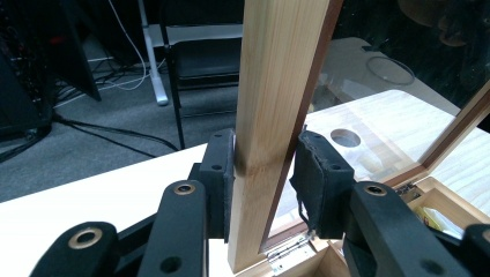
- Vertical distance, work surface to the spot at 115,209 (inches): 0.0
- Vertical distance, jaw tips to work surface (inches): 7.2
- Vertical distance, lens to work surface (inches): 10.2
